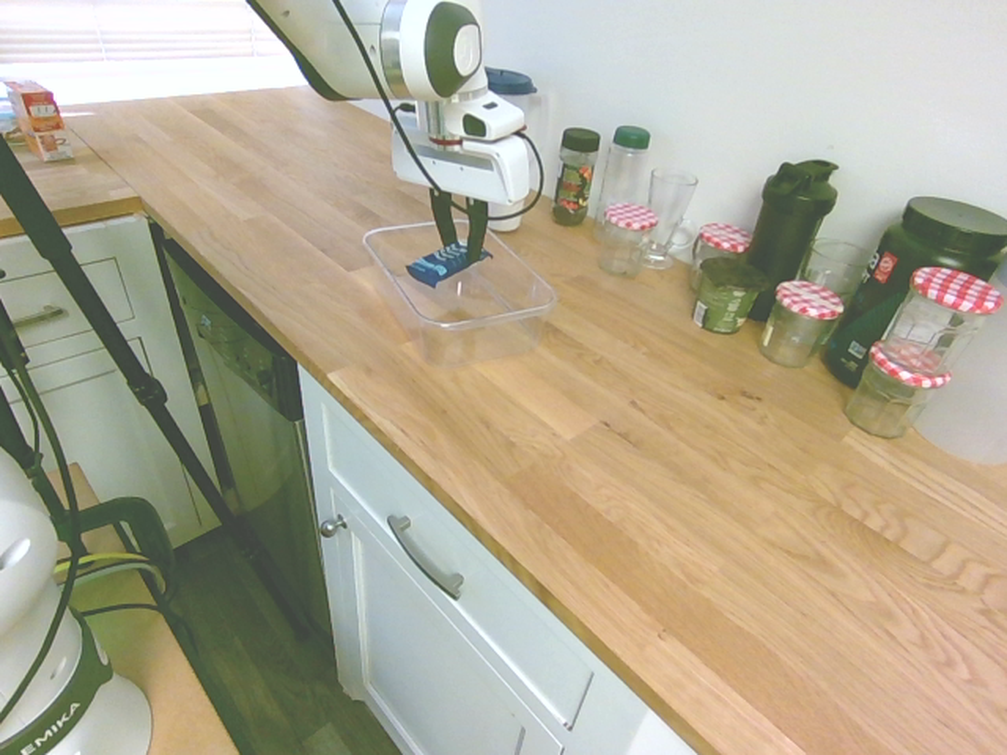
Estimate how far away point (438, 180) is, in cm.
78.1
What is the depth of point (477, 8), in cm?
65.2
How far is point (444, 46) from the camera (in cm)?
57.8
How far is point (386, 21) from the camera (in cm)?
57.5
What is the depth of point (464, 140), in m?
0.710
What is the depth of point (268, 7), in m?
0.521
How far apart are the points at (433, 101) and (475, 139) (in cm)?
6.2
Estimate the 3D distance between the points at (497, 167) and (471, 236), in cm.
11.6
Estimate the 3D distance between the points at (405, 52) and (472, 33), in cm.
8.1
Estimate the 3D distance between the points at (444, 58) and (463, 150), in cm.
15.5
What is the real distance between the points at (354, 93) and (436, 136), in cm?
12.1
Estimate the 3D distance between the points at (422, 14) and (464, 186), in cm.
21.8
